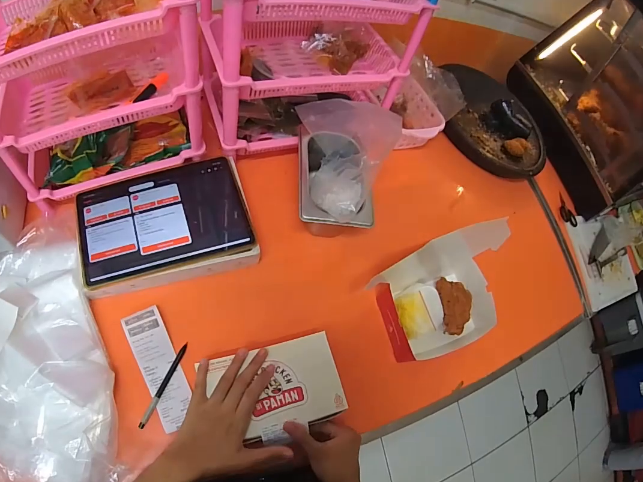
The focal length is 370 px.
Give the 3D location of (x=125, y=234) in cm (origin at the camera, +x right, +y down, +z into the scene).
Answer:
(-27.7, -1.1, 47.2)

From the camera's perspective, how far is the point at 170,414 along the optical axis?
423 mm

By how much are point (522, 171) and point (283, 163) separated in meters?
0.56

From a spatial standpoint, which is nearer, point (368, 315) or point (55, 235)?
point (55, 235)

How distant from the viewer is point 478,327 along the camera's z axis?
1.996ft

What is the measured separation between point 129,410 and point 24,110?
489 mm

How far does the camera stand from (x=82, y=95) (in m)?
0.44

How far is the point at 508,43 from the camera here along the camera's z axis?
96.4 centimetres

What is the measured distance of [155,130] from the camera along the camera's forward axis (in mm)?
549

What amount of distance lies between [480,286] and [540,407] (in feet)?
5.15

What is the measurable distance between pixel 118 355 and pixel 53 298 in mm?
132

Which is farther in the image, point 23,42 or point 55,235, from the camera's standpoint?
point 55,235

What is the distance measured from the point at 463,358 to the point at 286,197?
1.694ft

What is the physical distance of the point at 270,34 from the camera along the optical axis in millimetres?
571

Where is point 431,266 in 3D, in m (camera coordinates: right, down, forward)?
(0.191, 0.041, 0.614)

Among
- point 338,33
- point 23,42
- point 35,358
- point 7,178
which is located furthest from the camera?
point 338,33

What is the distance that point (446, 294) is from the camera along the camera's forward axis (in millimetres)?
580

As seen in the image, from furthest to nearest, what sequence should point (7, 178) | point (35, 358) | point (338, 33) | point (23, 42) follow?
point (338, 33) → point (7, 178) → point (35, 358) → point (23, 42)

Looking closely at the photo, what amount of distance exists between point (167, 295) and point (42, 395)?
0.787ft

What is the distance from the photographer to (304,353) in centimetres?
45.0

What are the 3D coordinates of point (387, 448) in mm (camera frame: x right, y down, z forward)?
(296, 789, 1259)

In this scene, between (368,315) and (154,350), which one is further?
(368,315)

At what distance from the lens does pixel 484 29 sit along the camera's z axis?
3.049ft
